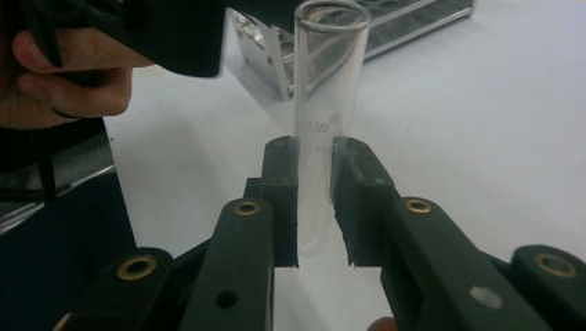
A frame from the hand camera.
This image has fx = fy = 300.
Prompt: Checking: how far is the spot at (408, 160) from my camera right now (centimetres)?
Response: It's 21.5 cm away.

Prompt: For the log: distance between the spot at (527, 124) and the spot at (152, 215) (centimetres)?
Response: Around 28.3 cm.

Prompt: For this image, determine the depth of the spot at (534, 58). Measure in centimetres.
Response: I'd estimate 27.1 cm.

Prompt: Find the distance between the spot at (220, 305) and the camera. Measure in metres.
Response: The spot at (220, 305) sits about 0.049 m away.

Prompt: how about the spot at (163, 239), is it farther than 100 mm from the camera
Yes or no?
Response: yes

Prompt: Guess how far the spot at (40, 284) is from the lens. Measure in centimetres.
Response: The camera is 22.2 cm from the spot at (40, 284).

